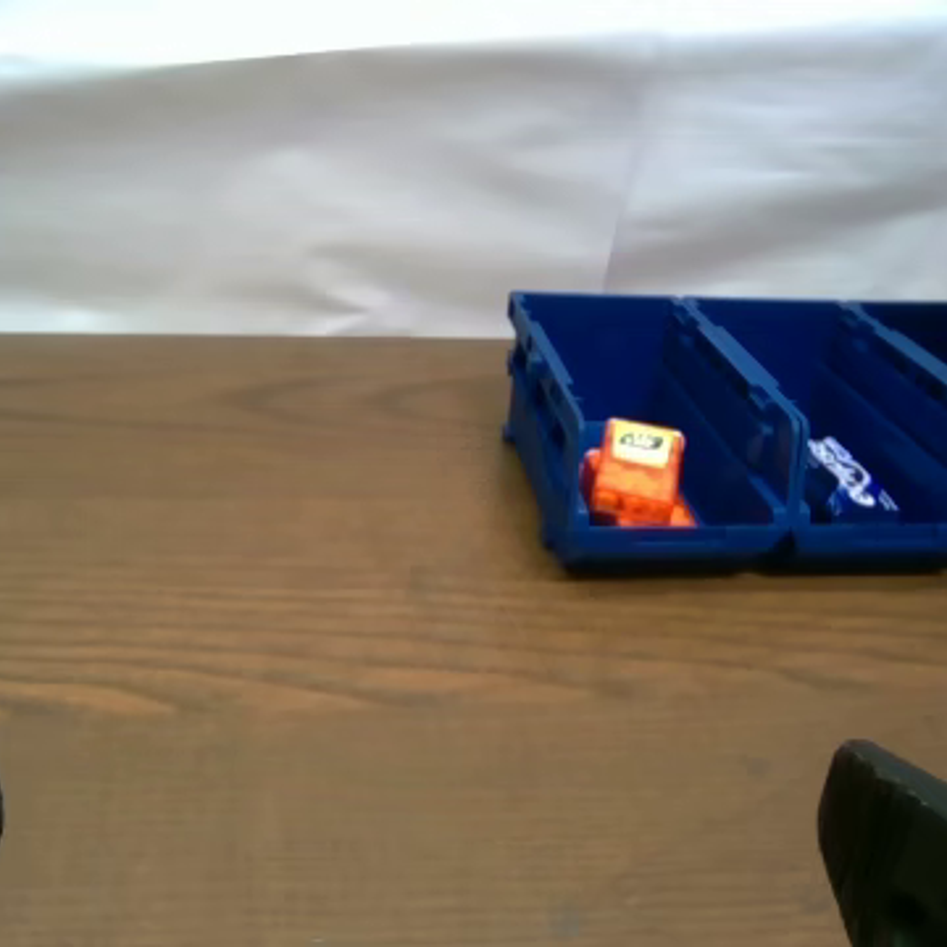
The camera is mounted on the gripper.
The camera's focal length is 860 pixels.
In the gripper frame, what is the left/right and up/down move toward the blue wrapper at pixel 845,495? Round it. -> 8 in to the right, 4 in down
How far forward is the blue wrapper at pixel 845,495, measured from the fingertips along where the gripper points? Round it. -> About 12 in
